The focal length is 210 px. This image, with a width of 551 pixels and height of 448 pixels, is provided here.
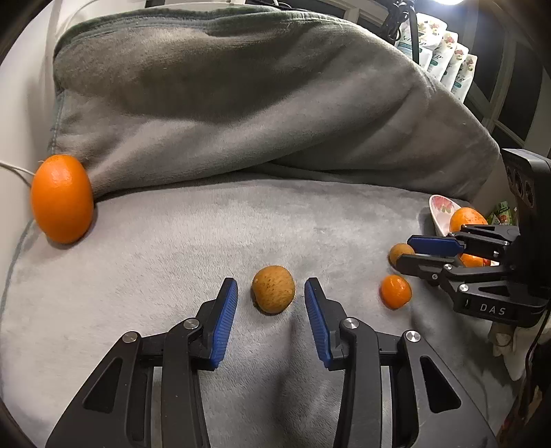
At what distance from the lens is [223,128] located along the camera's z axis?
0.589 feet

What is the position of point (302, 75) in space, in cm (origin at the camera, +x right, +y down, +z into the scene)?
(3.0, -14.7, 16.3)

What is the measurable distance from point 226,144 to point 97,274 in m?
0.156

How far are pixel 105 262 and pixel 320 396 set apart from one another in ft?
0.570

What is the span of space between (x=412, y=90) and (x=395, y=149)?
0.087m

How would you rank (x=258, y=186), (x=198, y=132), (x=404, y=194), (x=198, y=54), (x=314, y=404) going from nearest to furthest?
(x=314, y=404), (x=198, y=54), (x=198, y=132), (x=258, y=186), (x=404, y=194)

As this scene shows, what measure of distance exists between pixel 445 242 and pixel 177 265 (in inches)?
8.97

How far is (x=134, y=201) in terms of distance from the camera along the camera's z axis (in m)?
0.168

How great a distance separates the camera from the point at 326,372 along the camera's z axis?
0.106 meters

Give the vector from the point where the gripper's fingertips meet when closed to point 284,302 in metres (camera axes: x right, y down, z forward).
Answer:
(0.008, 0.010, -0.009)

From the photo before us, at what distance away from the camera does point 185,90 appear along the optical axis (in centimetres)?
14.8

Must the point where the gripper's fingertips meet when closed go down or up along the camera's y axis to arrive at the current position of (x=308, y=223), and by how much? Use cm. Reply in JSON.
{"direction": "up", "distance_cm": 3.9}

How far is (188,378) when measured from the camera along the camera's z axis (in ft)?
0.155

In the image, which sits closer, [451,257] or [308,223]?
[451,257]

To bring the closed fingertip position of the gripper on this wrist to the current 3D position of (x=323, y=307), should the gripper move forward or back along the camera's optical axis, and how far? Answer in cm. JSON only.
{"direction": "back", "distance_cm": 4.2}

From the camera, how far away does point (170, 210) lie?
0.169 meters

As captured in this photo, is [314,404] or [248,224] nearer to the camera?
[314,404]

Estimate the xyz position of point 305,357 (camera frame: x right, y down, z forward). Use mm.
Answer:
(21, 79, 112)

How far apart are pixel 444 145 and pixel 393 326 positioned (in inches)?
11.88

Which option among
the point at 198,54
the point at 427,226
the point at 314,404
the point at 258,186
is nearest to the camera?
the point at 314,404

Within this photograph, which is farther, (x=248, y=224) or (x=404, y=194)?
(x=404, y=194)

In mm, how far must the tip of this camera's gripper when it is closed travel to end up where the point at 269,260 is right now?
29

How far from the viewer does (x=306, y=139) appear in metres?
0.194

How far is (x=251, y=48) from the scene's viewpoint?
122 mm

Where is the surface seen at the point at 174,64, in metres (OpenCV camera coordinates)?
(-0.080, -0.136, 0.121)

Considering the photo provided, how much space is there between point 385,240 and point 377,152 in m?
0.113

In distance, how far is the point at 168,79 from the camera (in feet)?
0.438
